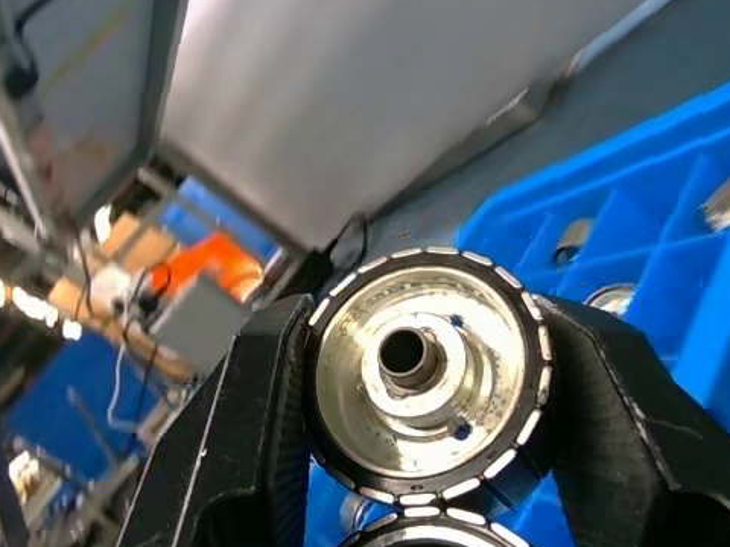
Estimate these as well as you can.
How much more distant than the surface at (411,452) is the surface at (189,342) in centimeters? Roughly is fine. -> 80 cm
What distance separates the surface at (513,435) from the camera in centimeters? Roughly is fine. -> 8 cm
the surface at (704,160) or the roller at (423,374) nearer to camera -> the roller at (423,374)
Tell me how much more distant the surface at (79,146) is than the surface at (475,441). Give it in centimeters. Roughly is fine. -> 77 cm
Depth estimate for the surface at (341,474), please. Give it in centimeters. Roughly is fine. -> 8 cm
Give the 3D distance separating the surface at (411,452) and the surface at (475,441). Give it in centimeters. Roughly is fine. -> 1 cm
